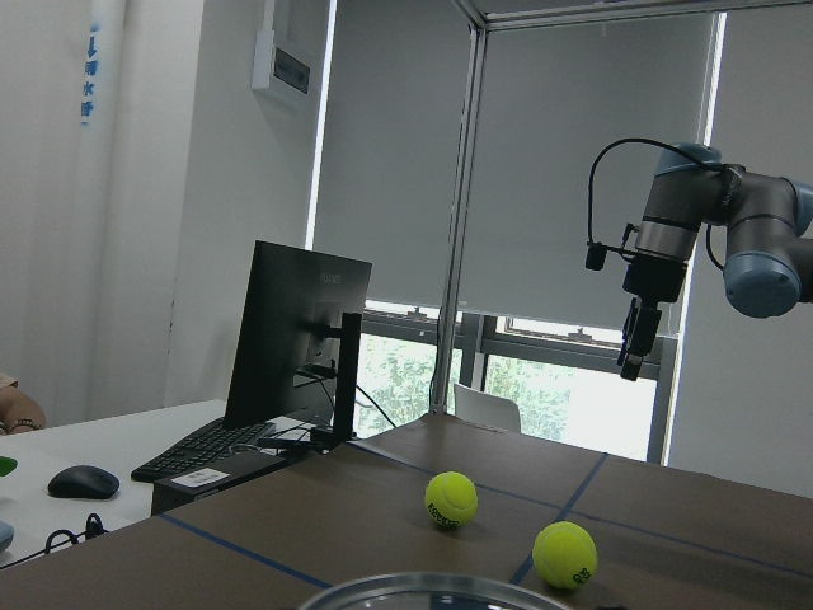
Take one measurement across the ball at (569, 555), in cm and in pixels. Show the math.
Real size ≈ 6.8 cm
Endpoints: (532, 555), (596, 555)
Apparent size = 596 − 532 = 64 px
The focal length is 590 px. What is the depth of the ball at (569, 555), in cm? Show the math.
Distance from the camera = focal length × real size / apparent size = 590 × 6.8 / 64 = 62.7 cm
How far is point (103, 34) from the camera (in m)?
2.136
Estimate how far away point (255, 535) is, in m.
0.668
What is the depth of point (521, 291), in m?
2.400
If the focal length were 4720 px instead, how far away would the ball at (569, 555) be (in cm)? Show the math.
Distance from the camera = focal length × real size / apparent size = 4720 × 6.8 / 64 = 501.5 cm
